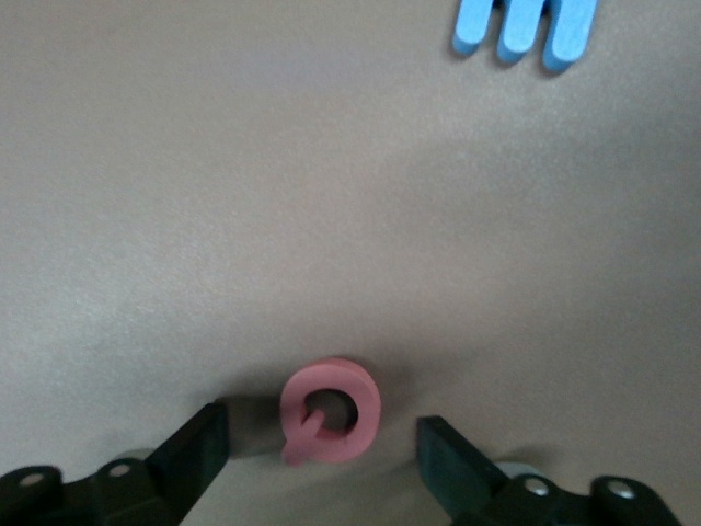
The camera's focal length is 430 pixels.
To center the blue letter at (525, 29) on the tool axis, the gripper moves 6 centimetres to the right and 13 centimetres up.
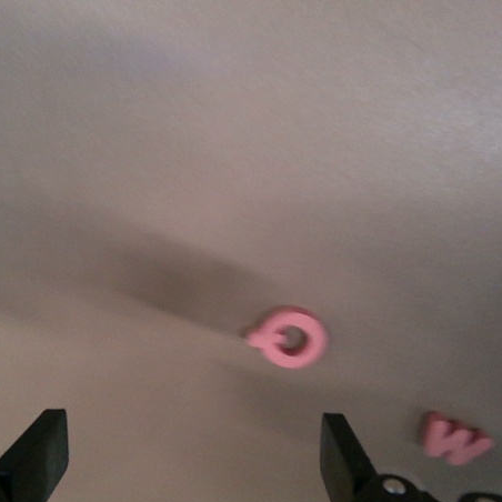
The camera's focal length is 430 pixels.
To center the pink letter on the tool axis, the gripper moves 4 centimetres to the right and 2 centimetres up.
